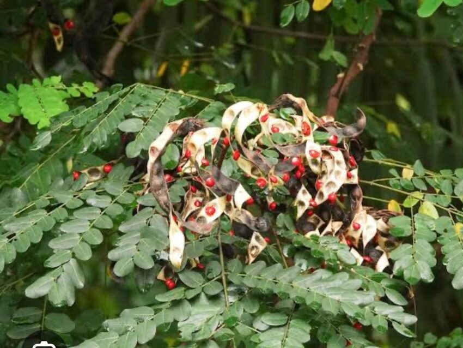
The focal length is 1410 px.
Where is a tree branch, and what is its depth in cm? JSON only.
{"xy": [351, 70], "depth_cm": 174.1}
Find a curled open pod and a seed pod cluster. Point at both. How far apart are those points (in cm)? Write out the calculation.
Curled open pod: at (176, 245), depth ≈ 120.0 cm
Seed pod cluster: at (268, 177), depth ≈ 124.9 cm
Difference across the image ≈ 9.7 cm
Depth difference = 124.9 - 120.0 = 4.9 cm
Distance = sqrt(difference across the image^2 + depth difference^2) = sqrt(9.7^2 + 4.9^2) = 10.9 cm
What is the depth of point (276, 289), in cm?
122.3
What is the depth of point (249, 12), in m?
2.230
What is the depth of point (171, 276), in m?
1.258
